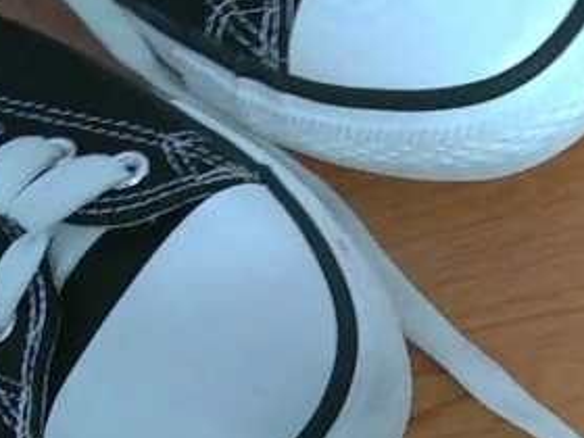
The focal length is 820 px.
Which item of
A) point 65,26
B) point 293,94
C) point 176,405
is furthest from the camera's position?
point 65,26

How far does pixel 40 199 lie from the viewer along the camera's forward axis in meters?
0.158

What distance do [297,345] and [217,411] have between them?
0.019 meters

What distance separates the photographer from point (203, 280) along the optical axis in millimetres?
152

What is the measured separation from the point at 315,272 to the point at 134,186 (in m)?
0.040

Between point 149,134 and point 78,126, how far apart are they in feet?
0.052

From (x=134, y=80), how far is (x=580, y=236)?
0.107 metres

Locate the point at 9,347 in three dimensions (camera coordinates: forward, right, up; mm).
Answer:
(162, -56, -25)

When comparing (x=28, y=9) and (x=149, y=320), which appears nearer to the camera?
(x=149, y=320)

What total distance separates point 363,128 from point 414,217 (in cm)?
3.3

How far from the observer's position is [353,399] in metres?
0.142

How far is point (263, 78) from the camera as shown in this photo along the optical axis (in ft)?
0.556

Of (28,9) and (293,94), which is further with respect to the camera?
(28,9)

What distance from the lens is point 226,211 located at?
15.7 cm

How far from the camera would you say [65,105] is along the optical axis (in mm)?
179

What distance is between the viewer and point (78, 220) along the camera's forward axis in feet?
0.520

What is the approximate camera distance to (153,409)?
0.148m

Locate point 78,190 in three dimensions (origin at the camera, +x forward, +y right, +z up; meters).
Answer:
(0.158, -0.041, 0.005)

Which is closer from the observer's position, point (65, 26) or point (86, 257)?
point (86, 257)

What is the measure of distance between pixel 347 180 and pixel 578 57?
0.063 meters

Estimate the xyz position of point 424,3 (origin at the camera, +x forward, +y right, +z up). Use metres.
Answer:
(0.156, 0.025, 0.040)

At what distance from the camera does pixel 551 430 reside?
164mm

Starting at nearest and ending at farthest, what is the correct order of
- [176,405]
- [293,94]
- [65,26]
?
1. [176,405]
2. [293,94]
3. [65,26]
